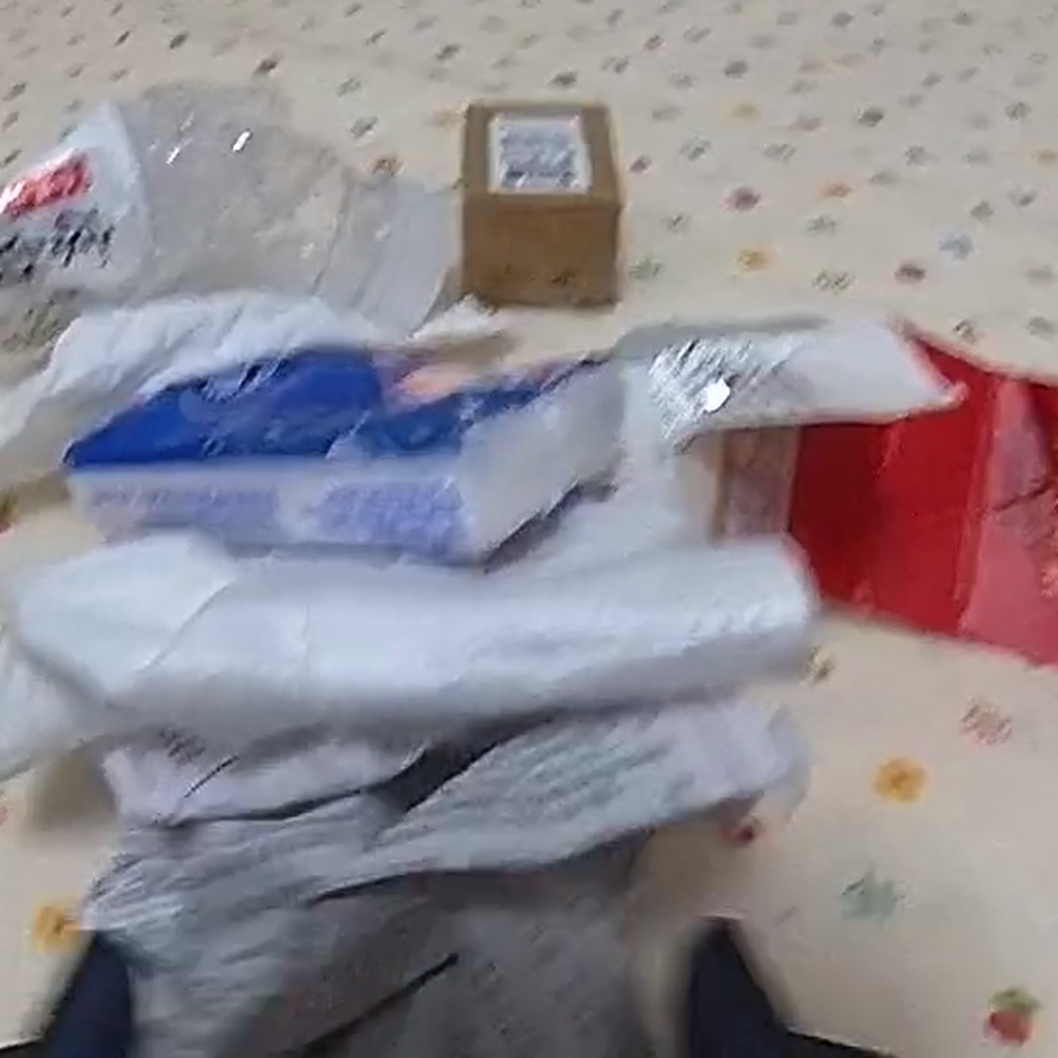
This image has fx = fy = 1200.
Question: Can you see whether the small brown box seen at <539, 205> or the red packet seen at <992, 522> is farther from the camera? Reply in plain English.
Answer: For the small brown box seen at <539, 205> versus the red packet seen at <992, 522>, the deeper object is the small brown box.

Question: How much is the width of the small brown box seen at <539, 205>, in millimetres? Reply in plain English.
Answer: The breadth of the small brown box seen at <539, 205> is about 31 millimetres.

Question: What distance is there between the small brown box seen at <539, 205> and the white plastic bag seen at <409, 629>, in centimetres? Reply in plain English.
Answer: The direct distance between the small brown box seen at <539, 205> and the white plastic bag seen at <409, 629> works out to 14.0 centimetres.

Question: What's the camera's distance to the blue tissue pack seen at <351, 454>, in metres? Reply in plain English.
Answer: The range from the camera to the blue tissue pack seen at <351, 454> is 0.150 metres.

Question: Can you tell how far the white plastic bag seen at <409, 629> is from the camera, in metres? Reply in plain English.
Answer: The white plastic bag seen at <409, 629> is at a depth of 0.107 metres.

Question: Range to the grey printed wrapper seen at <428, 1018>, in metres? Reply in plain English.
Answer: The distance from the camera to the grey printed wrapper seen at <428, 1018> is 0.107 metres.

